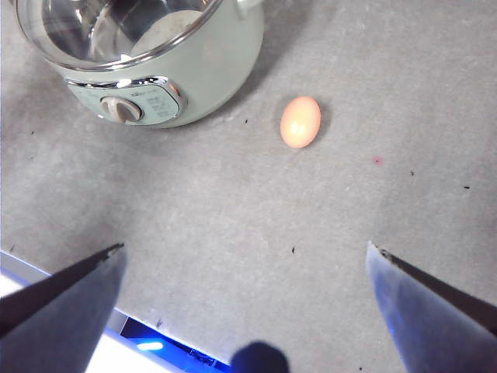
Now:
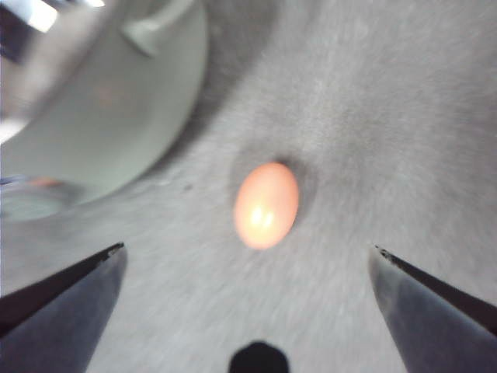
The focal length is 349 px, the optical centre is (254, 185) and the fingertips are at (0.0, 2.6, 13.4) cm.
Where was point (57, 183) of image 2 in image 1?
[178, 91]
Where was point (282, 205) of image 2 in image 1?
[310, 121]
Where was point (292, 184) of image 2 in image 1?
[317, 110]
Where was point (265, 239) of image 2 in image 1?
[299, 141]
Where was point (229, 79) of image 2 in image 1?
[274, 56]
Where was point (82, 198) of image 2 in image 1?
[185, 112]
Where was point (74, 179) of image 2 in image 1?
[186, 90]
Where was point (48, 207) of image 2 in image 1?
[172, 109]
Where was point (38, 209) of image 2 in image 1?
[166, 109]
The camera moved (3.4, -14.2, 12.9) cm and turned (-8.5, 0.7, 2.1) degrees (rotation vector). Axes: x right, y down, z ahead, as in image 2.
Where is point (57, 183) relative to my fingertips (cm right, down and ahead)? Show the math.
Same point in image 1: (178, 91)
Lens distortion: small
With the camera's turn undone = (178, 91) rotated by (8.5, -0.7, -2.1) degrees = (165, 36)
Disparity in y = 36 - 183 = -147 px
Pixels from centre = 36 - 185 = -149 px
Depth = (focal length × move down - pixels from centre × move ahead) / disparity = (349 × (-14.2) - (-149) × 12.9) / (-147) = (-4955.8 - (-1922.1)) / (-147) = -3033.7 / (-147) = 20.6 cm
Right of the camera = (x - centre x) × depth / focal length = (57 - 254) × 20.6 / 349 = -11.6 cm
Down from the camera = (y - centre y) × depth / focal length = (183 - 185) × 20.6 / 349 = -0.1 cm
Offset = (right, down, depth) - fingertips = (-11.6, -0.1, 20.6) - (0.0, 2.6, 13.4) = (-11.6, -2.7, 7.2) cm
Between the fingers? no
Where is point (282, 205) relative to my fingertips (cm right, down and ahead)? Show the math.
Same point in image 1: (310, 121)
Lens distortion: small
With the camera's turn undone = (310, 121) rotated by (8.5, -0.7, -2.1) degrees = (304, 64)
Disparity in y = 64 - 205 = -141 px
Pixels from centre = 64 - 185 = -121 px
Depth = (focal length × move down - pixels from centre × move ahead) / disparity = (349 × (-14.2) - (-121) × 12.9) / (-141) = (-4955.8 - (-1560.9)) / (-141) = -3394.9 / (-141) = 24.1 cm
Right of the camera = (x - centre x) × depth / focal length = (282 - 254) × 24.1 / 349 = 1.9 cm
Down from the camera = (y - centre y) × depth / focal length = (205 - 185) × 24.1 / 349 = 1.4 cm
Offset = (right, down, depth) - fingertips = (1.9, 1.4, 24.1) - (0.0, 2.6, 13.4) = (1.9, -1.2, 10.7) cm
Between the fingers? no
